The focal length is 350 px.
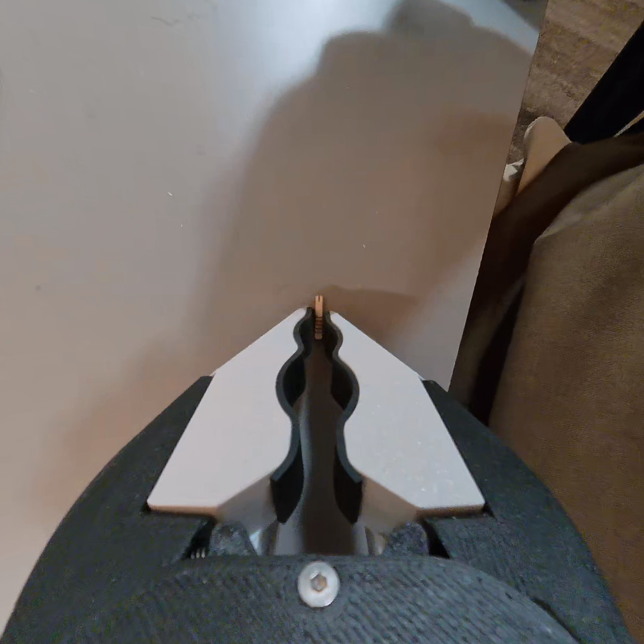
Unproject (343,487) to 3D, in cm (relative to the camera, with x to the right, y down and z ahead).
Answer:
(0.5, 3.8, 7.6)

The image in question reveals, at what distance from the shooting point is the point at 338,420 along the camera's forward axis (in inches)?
5.86

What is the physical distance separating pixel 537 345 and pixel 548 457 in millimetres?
47

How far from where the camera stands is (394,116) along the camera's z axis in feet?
0.602

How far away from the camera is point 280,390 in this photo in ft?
0.297

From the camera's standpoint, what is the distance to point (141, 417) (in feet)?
0.448

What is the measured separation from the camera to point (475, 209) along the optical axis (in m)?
0.181

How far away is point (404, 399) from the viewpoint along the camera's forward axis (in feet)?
0.287

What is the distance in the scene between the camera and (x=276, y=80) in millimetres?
176

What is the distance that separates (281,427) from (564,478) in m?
0.122

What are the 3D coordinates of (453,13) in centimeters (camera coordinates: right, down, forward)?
(7.1, -16.5, 20.2)

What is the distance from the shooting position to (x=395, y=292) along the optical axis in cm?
16.5

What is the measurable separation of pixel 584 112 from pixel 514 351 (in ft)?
1.041

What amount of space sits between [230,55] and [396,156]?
0.300 ft

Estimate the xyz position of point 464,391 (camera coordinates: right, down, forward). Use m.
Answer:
(0.068, 0.035, 0.164)

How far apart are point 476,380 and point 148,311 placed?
0.151 m

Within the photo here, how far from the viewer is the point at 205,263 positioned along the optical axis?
153mm
